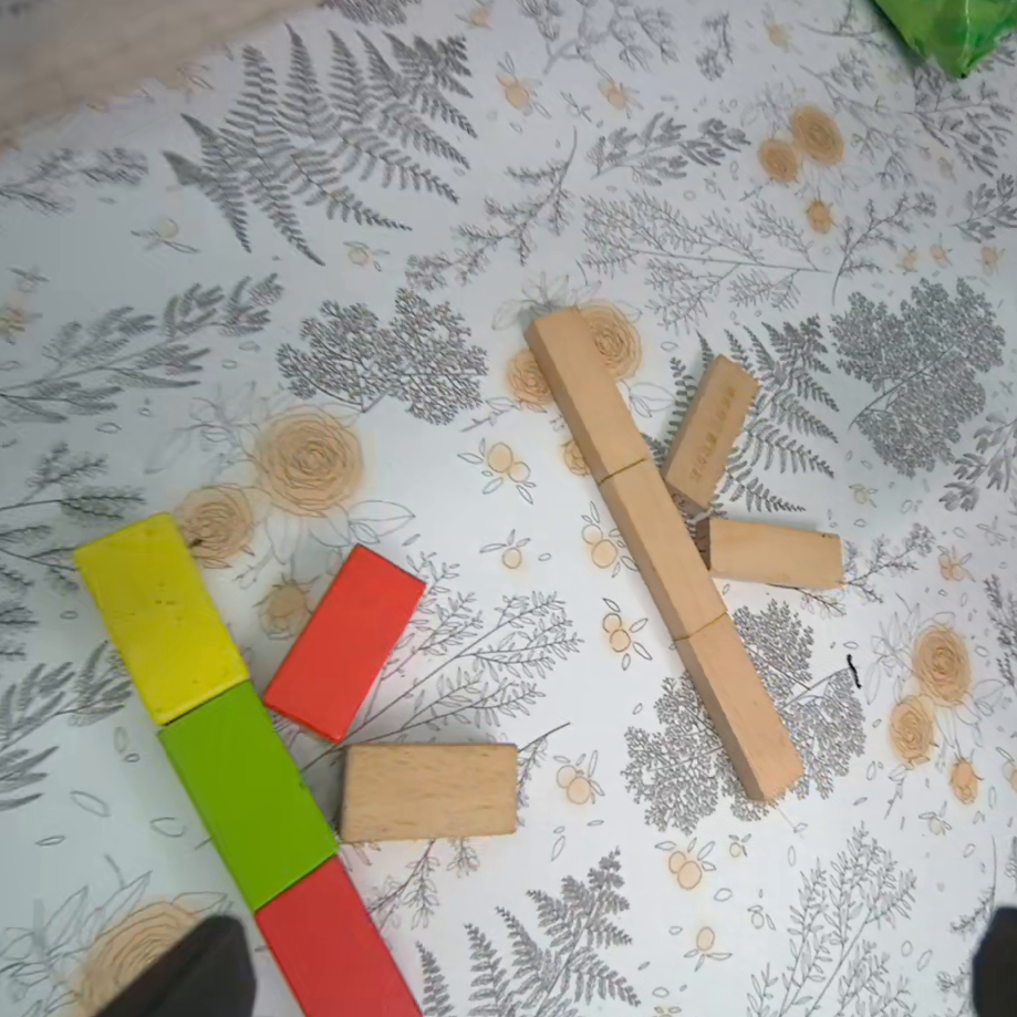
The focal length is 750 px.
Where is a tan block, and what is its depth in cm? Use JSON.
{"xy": [417, 794], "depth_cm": 25.4}
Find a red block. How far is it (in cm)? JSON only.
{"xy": [336, 964], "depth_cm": 23.3}
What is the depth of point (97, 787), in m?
0.245
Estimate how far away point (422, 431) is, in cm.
31.7
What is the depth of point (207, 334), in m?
0.292
